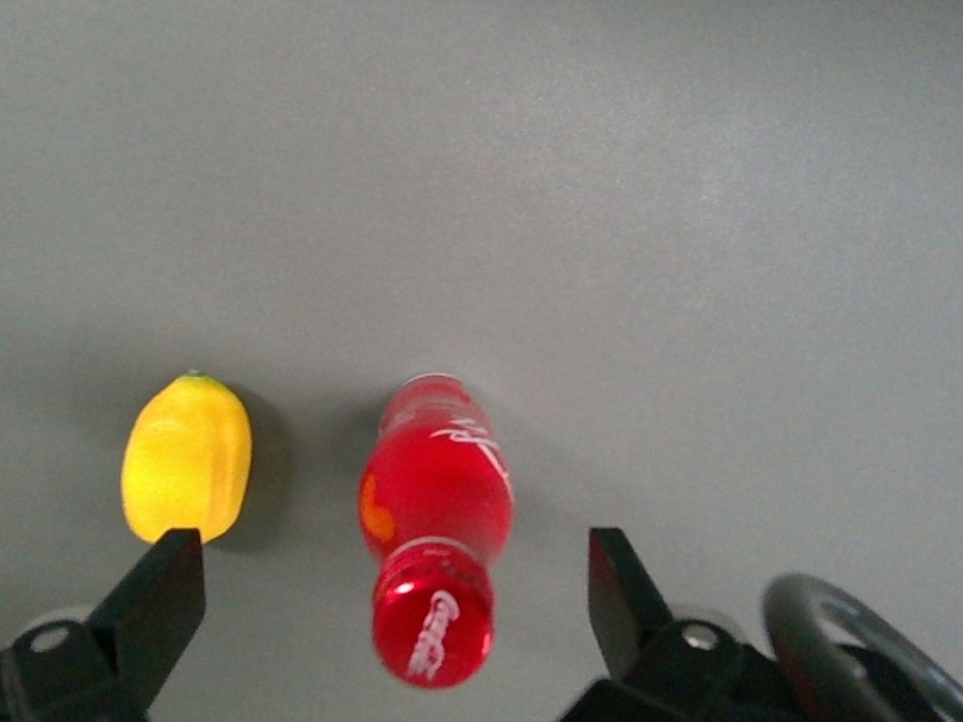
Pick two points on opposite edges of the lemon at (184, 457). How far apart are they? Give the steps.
Actual size ≈ 5.4 cm
Endpoints: (123, 457), (252, 457)
Size in pixels = 252 − 123 = 129 px
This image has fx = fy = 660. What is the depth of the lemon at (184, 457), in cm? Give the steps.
Distance from the camera = focal length × actual size / size in pixels = 660 × 5.4 / 129 = 27.6 cm
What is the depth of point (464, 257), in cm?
31.0
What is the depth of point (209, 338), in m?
0.312
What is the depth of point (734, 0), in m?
0.302
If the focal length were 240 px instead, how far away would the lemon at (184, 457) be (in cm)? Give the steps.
Distance from the camera = focal length × actual size / size in pixels = 240 × 5.4 / 129 = 10.0 cm
